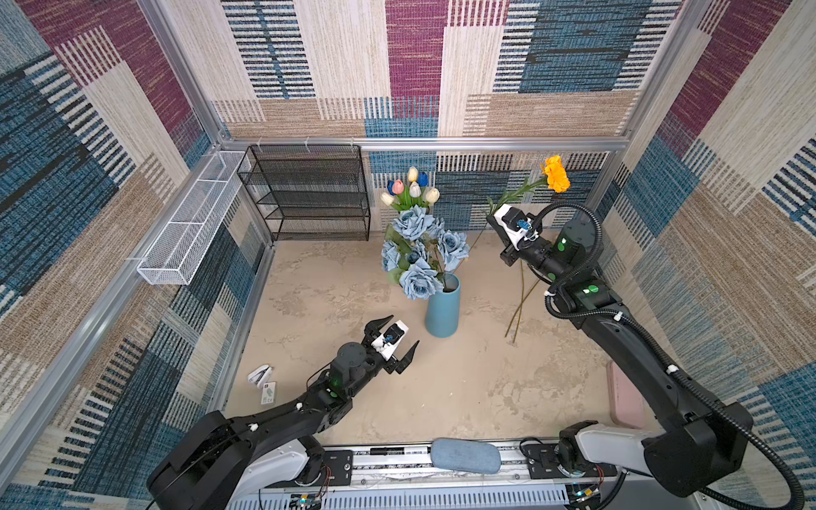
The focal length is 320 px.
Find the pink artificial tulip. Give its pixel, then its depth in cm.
(398, 188), 93.2 cm
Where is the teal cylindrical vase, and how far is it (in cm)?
(443, 307), 85.5 cm
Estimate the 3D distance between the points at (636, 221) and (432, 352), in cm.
72.8
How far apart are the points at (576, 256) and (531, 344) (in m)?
0.493
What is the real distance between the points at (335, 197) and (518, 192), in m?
0.706
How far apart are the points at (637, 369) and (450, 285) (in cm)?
45.7
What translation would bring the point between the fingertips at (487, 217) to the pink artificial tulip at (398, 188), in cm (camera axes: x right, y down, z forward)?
-20.5, -12.0, 23.4
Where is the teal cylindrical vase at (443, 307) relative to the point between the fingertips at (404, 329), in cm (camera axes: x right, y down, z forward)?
10.0, -4.8, 4.3
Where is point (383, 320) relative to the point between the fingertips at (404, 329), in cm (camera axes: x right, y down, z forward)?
-5.1, -2.8, -3.1
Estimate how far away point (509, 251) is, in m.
0.625
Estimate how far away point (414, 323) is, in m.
0.985
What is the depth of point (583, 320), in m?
0.534
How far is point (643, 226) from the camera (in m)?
0.938
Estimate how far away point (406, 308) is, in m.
1.021
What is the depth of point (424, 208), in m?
0.722
